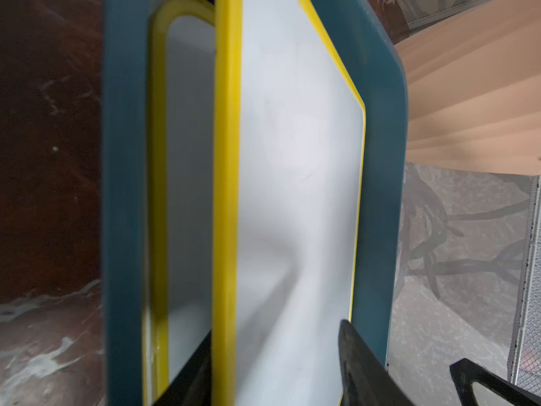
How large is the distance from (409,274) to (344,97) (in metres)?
0.52

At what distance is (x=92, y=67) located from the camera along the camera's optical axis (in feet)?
0.34

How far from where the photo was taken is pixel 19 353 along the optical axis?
9.8cm

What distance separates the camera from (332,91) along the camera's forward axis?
0.443 feet

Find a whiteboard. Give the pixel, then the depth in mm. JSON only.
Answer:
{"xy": [293, 159], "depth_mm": 99}

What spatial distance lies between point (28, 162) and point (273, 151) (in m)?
0.10

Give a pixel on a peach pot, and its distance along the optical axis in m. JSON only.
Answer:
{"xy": [487, 88], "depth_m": 0.215}

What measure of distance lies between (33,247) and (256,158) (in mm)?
98

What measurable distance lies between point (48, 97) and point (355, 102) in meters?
0.19

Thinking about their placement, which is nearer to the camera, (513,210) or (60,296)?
(60,296)

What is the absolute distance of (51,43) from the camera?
95 millimetres

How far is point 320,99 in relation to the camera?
118 millimetres

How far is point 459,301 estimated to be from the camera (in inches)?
18.25

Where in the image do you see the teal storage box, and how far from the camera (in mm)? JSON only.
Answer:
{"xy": [378, 176], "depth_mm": 243}

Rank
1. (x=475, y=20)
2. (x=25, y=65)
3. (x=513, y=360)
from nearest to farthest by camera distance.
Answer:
1. (x=25, y=65)
2. (x=475, y=20)
3. (x=513, y=360)

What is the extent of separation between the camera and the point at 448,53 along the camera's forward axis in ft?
0.80

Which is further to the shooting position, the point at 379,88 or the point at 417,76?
the point at 417,76

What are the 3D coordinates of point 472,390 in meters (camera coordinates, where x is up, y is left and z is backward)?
(-0.130, -0.150, -0.160)

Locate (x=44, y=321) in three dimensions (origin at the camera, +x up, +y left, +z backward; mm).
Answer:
(-47, 95, -102)

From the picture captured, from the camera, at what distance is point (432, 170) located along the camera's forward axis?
1.589ft
